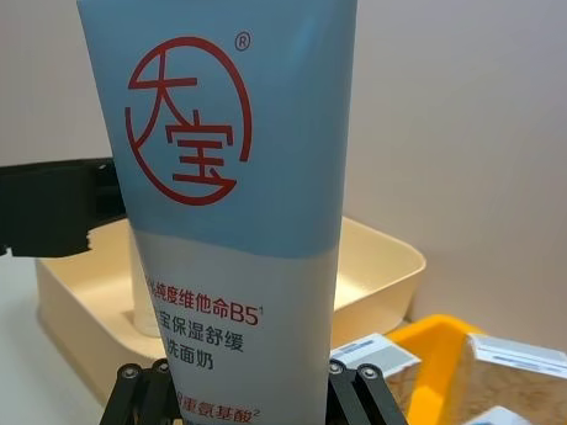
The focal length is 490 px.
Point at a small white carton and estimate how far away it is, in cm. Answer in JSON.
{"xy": [375, 349], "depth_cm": 29.4}
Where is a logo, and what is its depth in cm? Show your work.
Pixel: (194, 136)
Endpoints: (188, 37), (188, 203)
Size in the image = 203 - 37 = 166 px
True size: about 3.5 cm
Distance from the camera = focal length * true size / size in the image = 490 * 3.5 / 166 = 10.3 cm
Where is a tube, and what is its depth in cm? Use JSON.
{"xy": [221, 38], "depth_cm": 9.4}
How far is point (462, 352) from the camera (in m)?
0.320
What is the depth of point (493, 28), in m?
0.413
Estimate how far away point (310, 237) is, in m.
0.105
